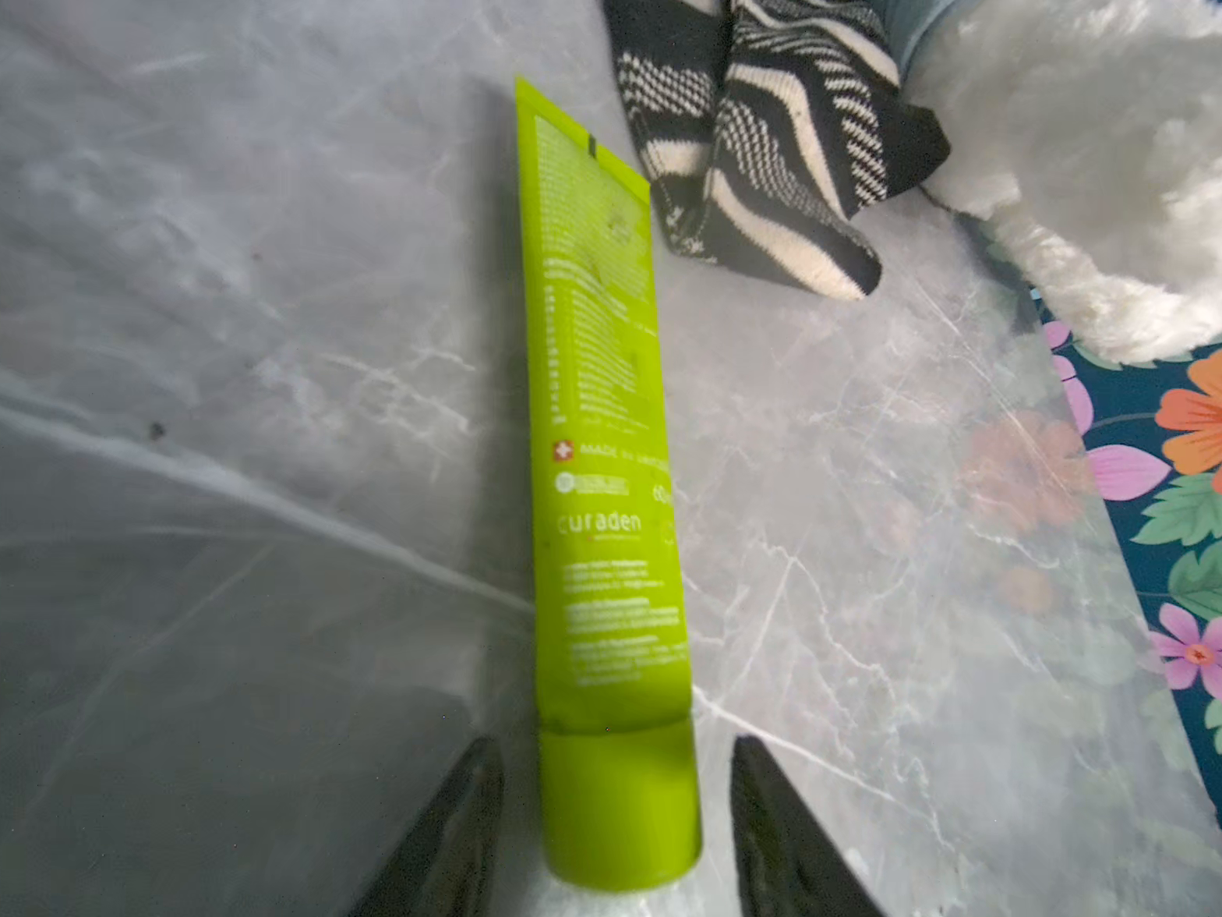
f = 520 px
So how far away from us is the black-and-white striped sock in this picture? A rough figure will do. 0.17 metres
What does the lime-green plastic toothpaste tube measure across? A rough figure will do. 0.03 metres
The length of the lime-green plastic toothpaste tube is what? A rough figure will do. 0.15 metres
